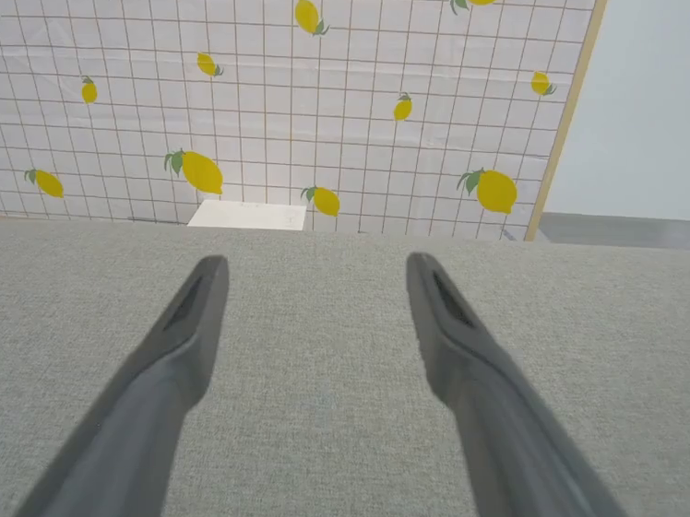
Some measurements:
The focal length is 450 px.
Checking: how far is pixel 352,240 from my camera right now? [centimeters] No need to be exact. 39 centimeters or so.
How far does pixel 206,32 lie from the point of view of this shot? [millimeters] Looks like 695 millimeters.
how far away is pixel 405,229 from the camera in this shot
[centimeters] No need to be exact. The camera is 89 centimeters from pixel 405,229.
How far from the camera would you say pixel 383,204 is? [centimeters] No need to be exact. The depth is 86 centimeters.
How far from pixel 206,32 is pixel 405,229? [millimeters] Close to 495 millimeters.
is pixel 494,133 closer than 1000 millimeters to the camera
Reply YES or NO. YES
